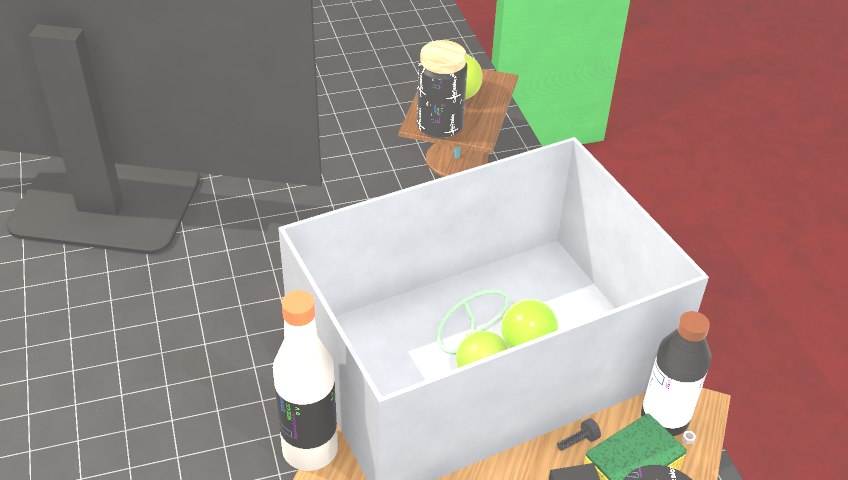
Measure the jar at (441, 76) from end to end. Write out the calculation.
True size ~ 12.4 cm
Edge pixels: (440, 137), (443, 40)
Size in pixels = sqrt((443 - 440)**2 + (137 - 40)**2) = 97 px
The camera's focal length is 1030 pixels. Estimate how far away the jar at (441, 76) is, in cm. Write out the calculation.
Depth = focal length * true size / size in pixels = 1030 * 12.4 / 97 = 131.7 cm
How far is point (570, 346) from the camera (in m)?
1.04
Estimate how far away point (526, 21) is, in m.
2.63
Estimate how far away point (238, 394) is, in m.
1.17
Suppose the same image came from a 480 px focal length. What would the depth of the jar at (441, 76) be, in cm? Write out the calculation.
Depth = focal length * true size / size in pixels = 480 * 12.4 / 97 = 61.4 cm
